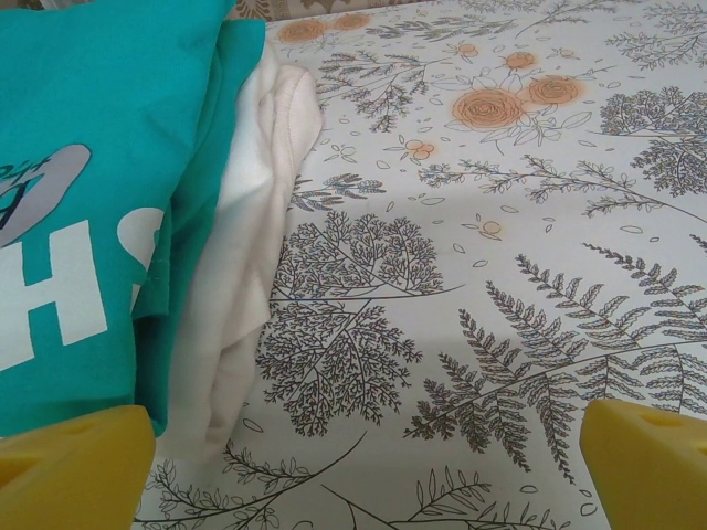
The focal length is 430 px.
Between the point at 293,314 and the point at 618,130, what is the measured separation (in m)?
0.192

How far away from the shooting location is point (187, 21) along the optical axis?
0.160 m

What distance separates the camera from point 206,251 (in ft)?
0.525

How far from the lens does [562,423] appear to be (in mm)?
143

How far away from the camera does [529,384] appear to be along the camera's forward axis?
152mm

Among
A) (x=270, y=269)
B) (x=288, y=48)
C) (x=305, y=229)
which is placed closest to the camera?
(x=270, y=269)

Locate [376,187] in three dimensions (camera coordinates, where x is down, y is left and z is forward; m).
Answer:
(-0.041, -0.010, 0.223)

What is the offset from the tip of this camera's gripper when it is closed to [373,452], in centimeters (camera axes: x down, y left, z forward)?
(2.9, -0.4, 5.2)

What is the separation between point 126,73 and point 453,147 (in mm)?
158

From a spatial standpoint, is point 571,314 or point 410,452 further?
point 571,314

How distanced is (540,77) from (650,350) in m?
0.182

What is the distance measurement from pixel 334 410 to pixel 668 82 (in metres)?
0.257

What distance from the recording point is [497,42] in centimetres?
29.3

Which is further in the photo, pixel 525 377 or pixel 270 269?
pixel 270 269

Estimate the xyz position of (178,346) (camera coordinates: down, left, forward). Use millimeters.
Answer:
(26, 57, 137)

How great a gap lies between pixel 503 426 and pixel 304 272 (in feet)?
0.339

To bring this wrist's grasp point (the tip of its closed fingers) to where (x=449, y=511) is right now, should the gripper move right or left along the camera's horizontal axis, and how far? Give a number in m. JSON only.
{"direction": "right", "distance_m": 0.027}

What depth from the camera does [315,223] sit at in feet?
0.702

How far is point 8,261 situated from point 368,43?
28.5cm

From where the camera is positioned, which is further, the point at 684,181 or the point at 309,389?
the point at 684,181

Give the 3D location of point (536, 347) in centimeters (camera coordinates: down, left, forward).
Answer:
(3.0, -6.7, 16.0)

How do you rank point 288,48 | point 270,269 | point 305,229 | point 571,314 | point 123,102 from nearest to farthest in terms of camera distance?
point 123,102
point 571,314
point 270,269
point 305,229
point 288,48

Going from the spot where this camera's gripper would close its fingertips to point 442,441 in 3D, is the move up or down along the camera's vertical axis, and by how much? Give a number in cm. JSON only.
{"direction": "down", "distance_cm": 2.5}

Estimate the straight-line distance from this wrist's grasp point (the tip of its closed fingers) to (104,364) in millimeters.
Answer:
60

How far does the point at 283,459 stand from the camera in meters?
0.148

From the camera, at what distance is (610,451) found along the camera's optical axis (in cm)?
8.4

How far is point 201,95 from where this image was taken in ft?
0.486
